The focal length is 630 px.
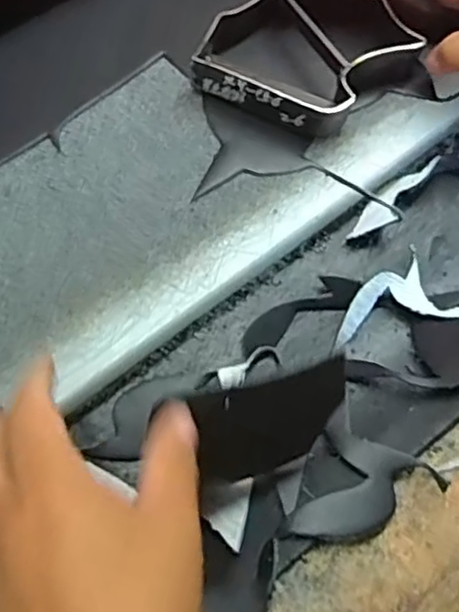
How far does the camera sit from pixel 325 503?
36.8 cm

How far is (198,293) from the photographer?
385 mm

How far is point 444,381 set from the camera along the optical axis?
38.5 centimetres

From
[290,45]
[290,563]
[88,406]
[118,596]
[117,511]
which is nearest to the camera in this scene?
[118,596]

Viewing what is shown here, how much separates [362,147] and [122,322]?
7.76 inches

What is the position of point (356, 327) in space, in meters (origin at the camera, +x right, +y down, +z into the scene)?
(0.080, 0.012, 0.414)

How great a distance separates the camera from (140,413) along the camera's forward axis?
1.306 feet

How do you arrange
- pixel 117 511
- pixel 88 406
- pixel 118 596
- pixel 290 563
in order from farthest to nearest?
pixel 88 406 → pixel 290 563 → pixel 117 511 → pixel 118 596

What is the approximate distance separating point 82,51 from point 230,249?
20.8 centimetres

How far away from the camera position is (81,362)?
0.370m

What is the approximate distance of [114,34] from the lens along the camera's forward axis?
46.4cm

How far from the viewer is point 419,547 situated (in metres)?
0.370

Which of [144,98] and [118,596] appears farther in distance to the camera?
[144,98]

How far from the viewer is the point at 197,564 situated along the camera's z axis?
0.246 m

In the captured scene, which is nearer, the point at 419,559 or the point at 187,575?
the point at 187,575

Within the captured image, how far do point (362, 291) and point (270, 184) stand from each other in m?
0.090

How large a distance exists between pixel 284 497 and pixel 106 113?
10.51 inches

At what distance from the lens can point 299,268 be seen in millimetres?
433

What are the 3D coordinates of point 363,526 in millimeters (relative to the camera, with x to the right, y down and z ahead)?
(70, 114, 360)

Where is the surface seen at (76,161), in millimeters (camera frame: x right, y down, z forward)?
(-102, -96, 408)

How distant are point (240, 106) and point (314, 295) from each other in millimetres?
137

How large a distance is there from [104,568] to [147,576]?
0.62 inches

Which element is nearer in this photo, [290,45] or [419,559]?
[419,559]
